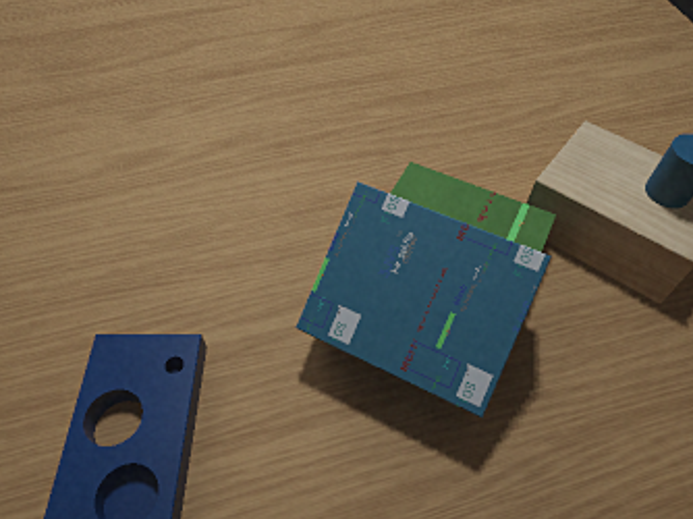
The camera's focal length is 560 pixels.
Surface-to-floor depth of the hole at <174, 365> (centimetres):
0.9
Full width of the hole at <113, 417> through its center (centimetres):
2.7
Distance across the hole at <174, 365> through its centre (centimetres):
0.9
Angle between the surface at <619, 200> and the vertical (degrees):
90
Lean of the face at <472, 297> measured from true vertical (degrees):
57
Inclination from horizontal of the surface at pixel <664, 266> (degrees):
90
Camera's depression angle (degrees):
55
